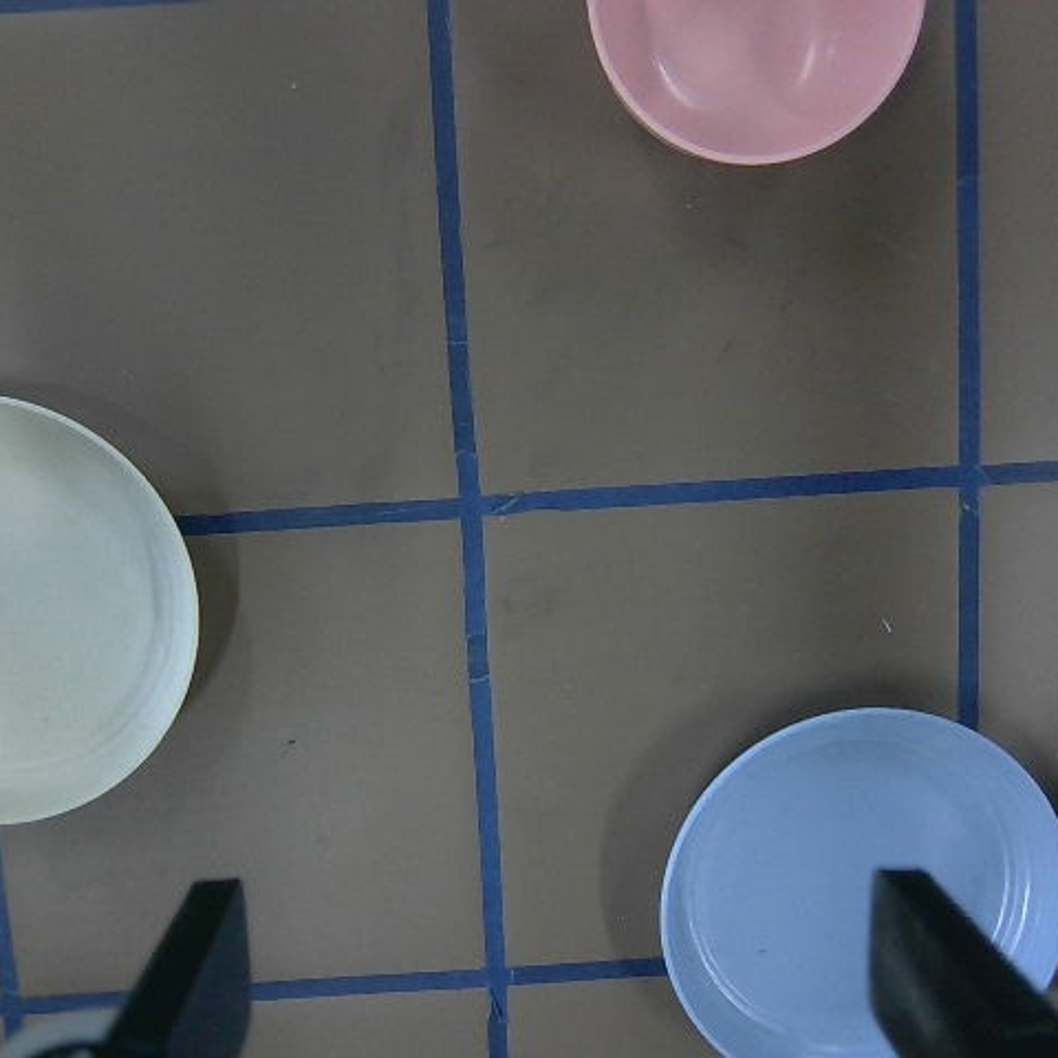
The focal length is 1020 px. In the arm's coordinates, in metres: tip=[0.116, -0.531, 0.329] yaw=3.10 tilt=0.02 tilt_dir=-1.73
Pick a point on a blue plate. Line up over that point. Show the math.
Blue plate: pixel (847, 794)
Spot straight below the gripper: (502, 600)
Error right in the picture ≈ 0.168 m
Error up in the picture ≈ -0.100 m
Picture right, in the arm's axes = (cos(yaw), sin(yaw)) = (cos(3.10), sin(3.10)) = (-0.999, 0.042)
Picture up, in the arm's axes = (-sin(yaw), cos(yaw)) = (-0.042, -0.999)
Move = error right × picture right + error up × picture up = 0.168 × (-0.999, 0.042) + (-0.100) × (-0.042, -0.999) = (-0.164, 0.107) m
New position = tip + move = (0.116, -0.531) + (-0.164, 0.107) = (-0.048, -0.424) m
Length of the move = √((-0.164)² + 0.107²) = 0.196 m
Lined up before the move (within 0.02 m)? 0.196 ≥ 0.02, so no
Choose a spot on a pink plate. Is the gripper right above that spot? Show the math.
Pink plate: pixel (748, 82)
Spot straight below the gripper: (502, 600)
Error right in the picture ≈ 0.113 m
Error up in the picture ≈ 0.235 m
Picture right, in the arm's axes = (cos(yaw), sin(yaw)) = (cos(3.10), sin(3.10)) = (-0.999, 0.042)
Picture up, in the arm's axes = (-sin(yaw), cos(yaw)) = (-0.042, -0.999)
Move = error right × picture right + error up × picture up = 0.113 × (-0.999, 0.042) + 0.235 × (-0.042, -0.999) = (-0.123, -0.230) m
New position = tip + move = (0.116, -0.531) + (-0.123, -0.230) = (-0.007, -0.761) m
Length of the move = √((-0.123)² + (-0.230)²) = 0.261 m
Lined up (within 0.02 m)? 0.261 ≥ 0.02, so no
